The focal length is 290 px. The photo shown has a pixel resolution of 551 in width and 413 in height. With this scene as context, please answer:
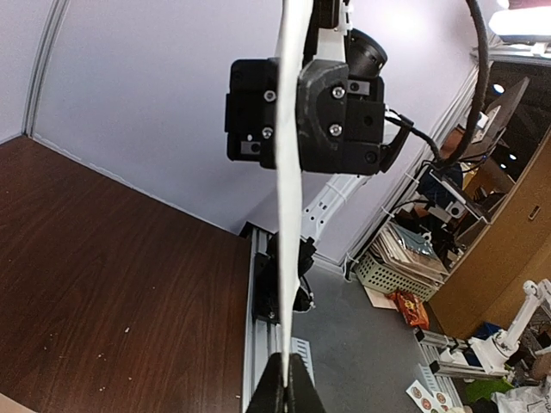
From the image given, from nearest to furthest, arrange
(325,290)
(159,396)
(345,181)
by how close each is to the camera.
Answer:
(159,396) < (345,181) < (325,290)

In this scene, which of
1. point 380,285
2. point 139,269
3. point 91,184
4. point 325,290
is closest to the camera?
point 139,269

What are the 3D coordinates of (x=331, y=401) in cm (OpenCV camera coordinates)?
(8.0, 31.2, 41.3)

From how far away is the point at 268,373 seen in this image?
77mm

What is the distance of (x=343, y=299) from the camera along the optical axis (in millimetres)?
696

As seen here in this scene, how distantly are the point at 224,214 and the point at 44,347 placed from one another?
0.539 metres

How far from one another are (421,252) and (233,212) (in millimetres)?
569

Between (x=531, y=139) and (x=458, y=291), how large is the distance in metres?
2.614

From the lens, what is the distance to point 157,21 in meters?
0.514

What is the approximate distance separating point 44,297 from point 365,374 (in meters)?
0.577

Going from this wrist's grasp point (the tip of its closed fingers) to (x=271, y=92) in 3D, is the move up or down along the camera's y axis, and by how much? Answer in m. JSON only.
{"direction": "up", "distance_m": 0.124}

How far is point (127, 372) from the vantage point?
0.300 meters

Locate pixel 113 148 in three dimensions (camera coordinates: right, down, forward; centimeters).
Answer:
(-43.4, -17.0, 64.0)

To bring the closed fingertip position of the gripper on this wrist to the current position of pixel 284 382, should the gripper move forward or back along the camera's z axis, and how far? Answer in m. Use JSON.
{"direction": "back", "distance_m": 0.018}

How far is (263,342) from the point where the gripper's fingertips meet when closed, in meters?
0.410

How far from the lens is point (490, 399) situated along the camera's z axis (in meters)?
0.632

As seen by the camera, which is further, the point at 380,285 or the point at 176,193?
the point at 380,285

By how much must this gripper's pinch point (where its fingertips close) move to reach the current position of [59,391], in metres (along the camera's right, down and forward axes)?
(-0.261, 0.152, 0.131)

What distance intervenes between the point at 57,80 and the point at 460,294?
3160 mm

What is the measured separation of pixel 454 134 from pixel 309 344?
625 mm

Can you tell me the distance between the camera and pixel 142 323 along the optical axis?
375mm

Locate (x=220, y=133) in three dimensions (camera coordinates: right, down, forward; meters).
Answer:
(-0.146, -0.189, 0.647)

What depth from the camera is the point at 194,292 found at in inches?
19.13

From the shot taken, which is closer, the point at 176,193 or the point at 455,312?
the point at 176,193

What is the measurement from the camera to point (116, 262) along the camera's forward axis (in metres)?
0.439

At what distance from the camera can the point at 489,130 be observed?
55.4 centimetres

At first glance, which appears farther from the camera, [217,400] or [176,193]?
[176,193]
